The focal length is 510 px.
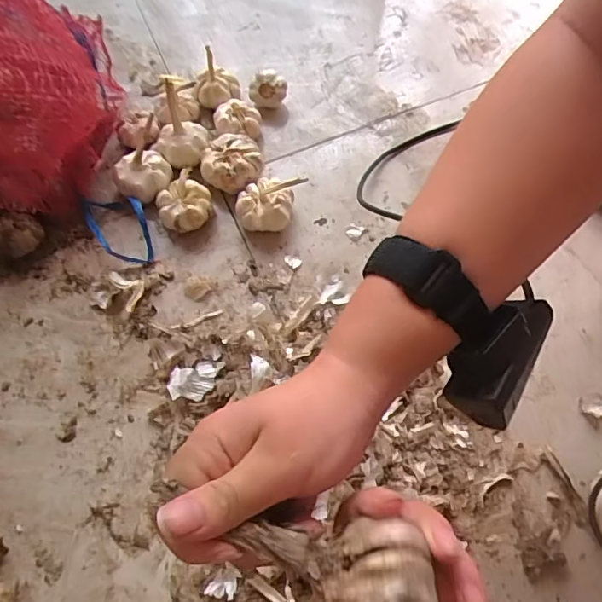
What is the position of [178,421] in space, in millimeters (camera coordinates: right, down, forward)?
(-107, 106, 450)

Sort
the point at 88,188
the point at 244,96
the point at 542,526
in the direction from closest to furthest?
the point at 542,526 < the point at 88,188 < the point at 244,96

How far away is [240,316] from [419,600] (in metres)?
0.335

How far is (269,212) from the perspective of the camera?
499 mm

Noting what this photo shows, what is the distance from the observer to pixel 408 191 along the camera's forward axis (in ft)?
1.806

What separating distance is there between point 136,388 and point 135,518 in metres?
0.108

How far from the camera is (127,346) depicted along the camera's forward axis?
478 mm

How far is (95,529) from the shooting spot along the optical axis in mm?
418

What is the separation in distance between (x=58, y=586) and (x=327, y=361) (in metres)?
0.325

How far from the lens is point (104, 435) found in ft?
1.466

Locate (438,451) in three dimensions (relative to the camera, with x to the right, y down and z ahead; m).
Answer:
(0.118, 0.129, 0.439)

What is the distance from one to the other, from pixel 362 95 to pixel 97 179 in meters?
0.314

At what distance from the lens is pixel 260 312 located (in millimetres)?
488

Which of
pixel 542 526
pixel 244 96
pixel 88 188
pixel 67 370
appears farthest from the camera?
pixel 244 96

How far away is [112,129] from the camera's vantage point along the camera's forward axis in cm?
54.8

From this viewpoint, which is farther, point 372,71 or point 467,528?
point 372,71

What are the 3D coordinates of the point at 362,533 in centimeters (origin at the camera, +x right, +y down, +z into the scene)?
(2.5, 9.4, 20.8)

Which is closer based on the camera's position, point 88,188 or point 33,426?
point 33,426

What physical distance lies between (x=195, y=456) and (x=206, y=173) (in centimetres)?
36.8

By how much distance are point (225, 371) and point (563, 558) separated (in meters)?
0.314

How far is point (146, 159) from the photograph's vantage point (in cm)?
52.6

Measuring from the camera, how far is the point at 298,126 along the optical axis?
1.924 ft

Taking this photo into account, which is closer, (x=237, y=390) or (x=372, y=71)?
(x=237, y=390)
